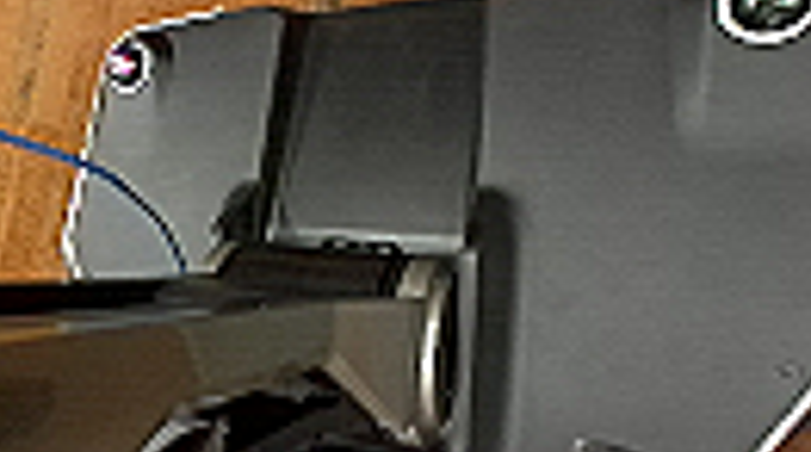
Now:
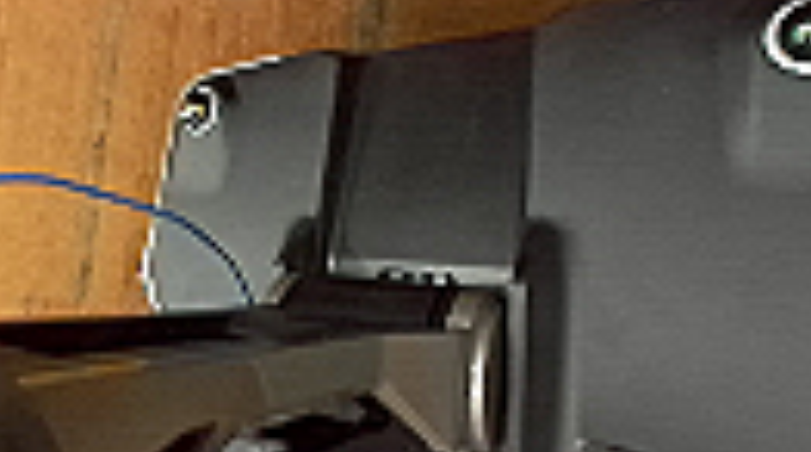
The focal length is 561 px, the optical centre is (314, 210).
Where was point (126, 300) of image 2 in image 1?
[46, 268]
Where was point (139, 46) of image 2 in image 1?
out of view
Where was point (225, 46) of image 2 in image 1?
out of view
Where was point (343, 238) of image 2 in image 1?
[284, 206]
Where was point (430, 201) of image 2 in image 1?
[377, 167]
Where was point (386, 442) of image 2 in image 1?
[334, 419]
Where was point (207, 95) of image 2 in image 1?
[139, 51]
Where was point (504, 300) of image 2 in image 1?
[455, 269]
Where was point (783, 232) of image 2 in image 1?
[727, 204]
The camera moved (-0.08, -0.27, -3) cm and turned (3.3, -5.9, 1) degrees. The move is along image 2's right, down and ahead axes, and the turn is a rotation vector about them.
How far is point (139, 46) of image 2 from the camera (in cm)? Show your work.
In image 1: out of view, so can't triangulate
Depth ≈ 116.6 cm
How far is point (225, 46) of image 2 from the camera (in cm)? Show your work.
In image 1: out of view, so can't triangulate
Depth ≈ 102.0 cm
